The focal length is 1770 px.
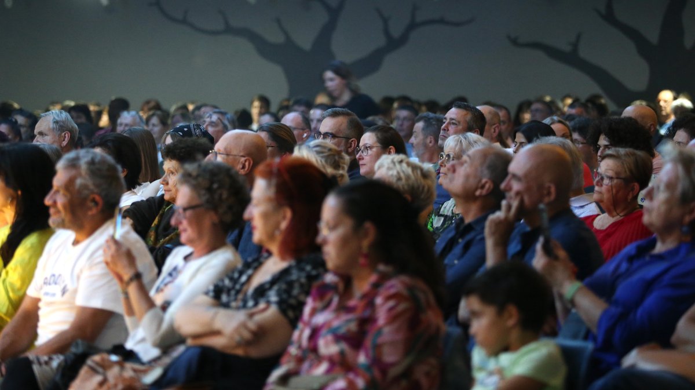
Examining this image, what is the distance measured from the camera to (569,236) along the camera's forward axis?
19.0 ft

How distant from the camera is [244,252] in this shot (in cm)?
730

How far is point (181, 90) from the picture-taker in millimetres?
27453

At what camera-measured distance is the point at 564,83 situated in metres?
25.9

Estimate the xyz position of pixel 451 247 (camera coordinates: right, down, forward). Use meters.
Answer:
(0.39, 0.19, 6.59)

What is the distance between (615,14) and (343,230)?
21.8m

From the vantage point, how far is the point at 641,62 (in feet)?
83.9

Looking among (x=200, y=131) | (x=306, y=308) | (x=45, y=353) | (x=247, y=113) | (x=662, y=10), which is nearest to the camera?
(x=306, y=308)

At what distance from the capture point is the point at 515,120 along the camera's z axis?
21.8 m

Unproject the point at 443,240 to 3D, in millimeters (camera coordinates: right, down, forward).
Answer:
(363, 172, 6656)

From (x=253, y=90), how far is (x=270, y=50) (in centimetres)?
68

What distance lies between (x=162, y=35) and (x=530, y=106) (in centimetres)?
867

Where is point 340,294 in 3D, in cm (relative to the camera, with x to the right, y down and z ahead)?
(-2, 26, 456)

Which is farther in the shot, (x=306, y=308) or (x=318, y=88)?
(x=318, y=88)

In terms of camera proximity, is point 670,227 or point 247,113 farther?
point 247,113

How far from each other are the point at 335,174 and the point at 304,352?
2677mm

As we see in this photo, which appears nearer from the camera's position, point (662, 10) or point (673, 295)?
point (673, 295)

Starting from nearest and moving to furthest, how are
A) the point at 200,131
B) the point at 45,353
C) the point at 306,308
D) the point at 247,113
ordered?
1. the point at 306,308
2. the point at 45,353
3. the point at 200,131
4. the point at 247,113

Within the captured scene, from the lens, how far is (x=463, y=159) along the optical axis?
21.8ft

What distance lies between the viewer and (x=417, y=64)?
1054 inches

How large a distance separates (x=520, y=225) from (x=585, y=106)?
425 inches

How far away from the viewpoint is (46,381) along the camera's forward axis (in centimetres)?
578

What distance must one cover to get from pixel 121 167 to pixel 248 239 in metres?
2.26
